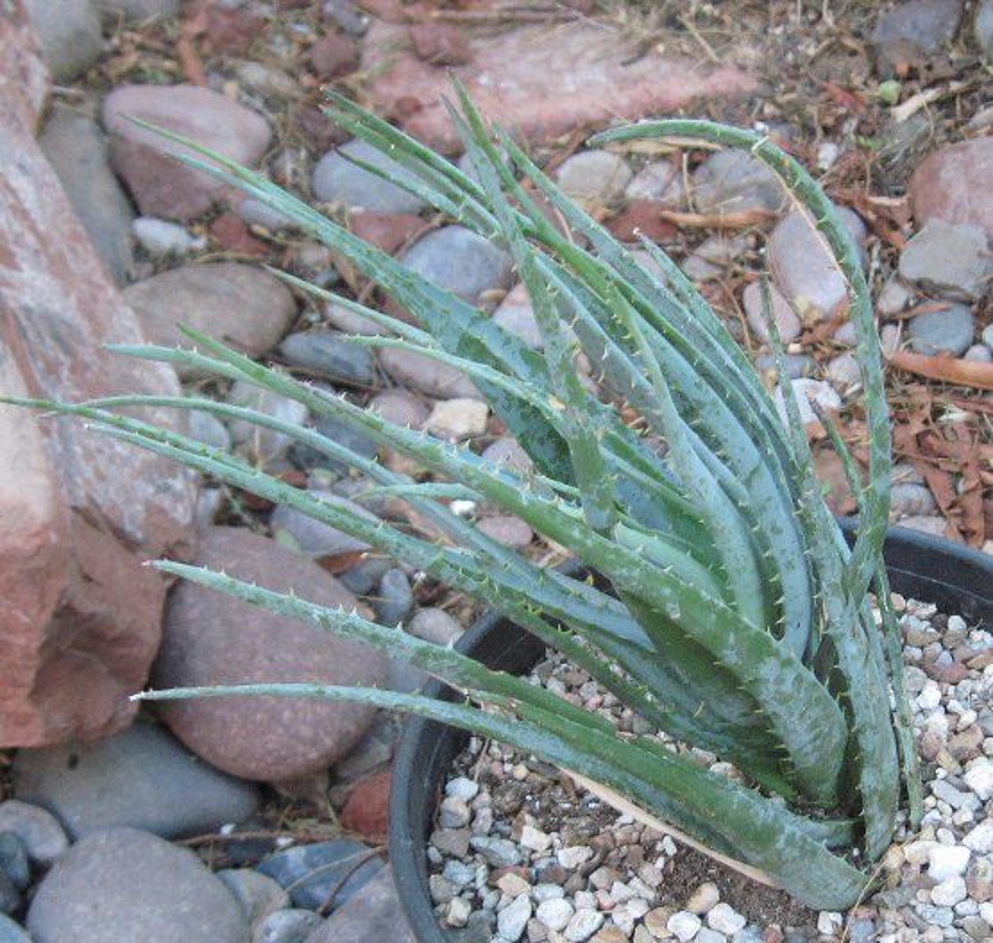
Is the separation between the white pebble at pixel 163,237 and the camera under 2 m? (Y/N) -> Y.
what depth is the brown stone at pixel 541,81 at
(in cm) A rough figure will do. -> Approx. 160 cm.
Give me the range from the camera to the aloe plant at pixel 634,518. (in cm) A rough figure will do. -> Approx. 93 cm.
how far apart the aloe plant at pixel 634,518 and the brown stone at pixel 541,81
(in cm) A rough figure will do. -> Approx. 74 cm.
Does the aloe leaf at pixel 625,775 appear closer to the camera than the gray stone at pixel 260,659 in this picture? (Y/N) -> Y.
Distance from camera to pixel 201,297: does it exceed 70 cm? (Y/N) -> Y.
